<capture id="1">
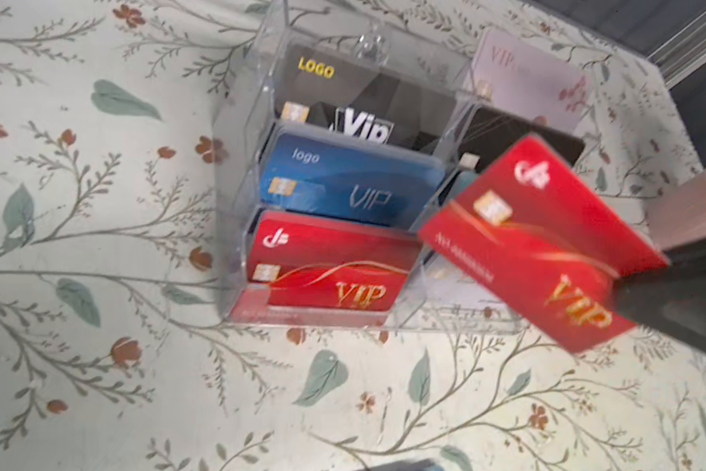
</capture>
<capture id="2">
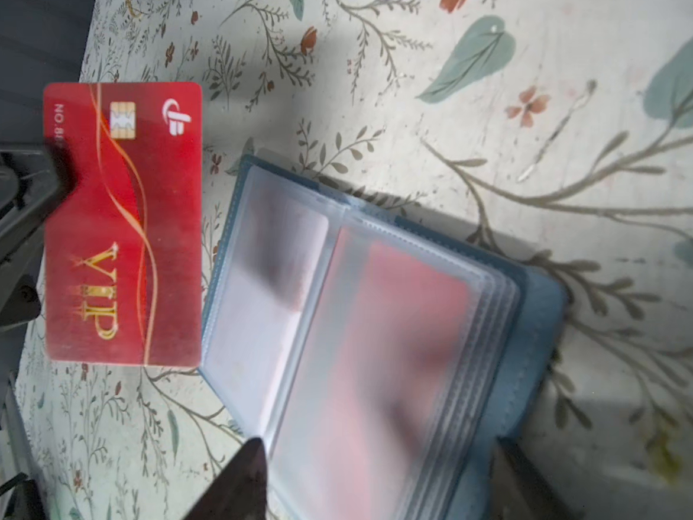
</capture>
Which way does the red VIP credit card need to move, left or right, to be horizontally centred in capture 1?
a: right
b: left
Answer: b: left
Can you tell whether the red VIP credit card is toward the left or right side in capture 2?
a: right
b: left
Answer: b: left
